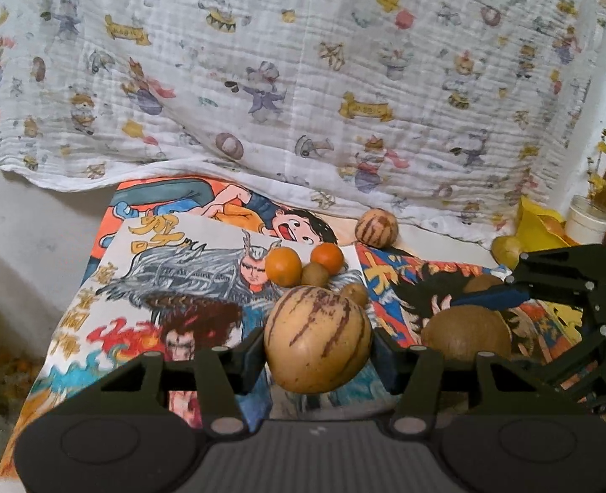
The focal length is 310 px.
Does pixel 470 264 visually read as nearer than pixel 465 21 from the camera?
No

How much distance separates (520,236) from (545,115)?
22.1 cm

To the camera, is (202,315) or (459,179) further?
(459,179)

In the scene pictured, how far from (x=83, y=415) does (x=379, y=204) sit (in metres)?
0.419

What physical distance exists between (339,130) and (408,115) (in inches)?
3.76

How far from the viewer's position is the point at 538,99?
34.8cm

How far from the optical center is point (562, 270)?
16.6 centimetres

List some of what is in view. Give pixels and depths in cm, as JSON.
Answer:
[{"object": "comic-print cloth", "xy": [181, 275], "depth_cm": 25.3}, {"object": "white printed blanket", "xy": [316, 73], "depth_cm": 31.7}, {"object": "tan striped melon", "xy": [318, 340], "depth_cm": 12.6}]

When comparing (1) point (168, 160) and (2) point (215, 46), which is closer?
(2) point (215, 46)

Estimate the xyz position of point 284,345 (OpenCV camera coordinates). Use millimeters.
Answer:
(-8, 42, 129)

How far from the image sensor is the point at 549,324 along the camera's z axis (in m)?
0.299

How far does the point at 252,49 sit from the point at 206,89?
0.234 ft

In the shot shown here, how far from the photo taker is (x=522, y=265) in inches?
7.64

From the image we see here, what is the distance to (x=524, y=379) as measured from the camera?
0.226ft

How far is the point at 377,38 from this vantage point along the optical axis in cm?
29.8

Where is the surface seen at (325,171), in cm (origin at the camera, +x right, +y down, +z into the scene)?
(2.8, -9.5, 38.8)

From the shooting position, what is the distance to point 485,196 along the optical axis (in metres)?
0.455

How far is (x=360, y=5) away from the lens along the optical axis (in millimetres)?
272
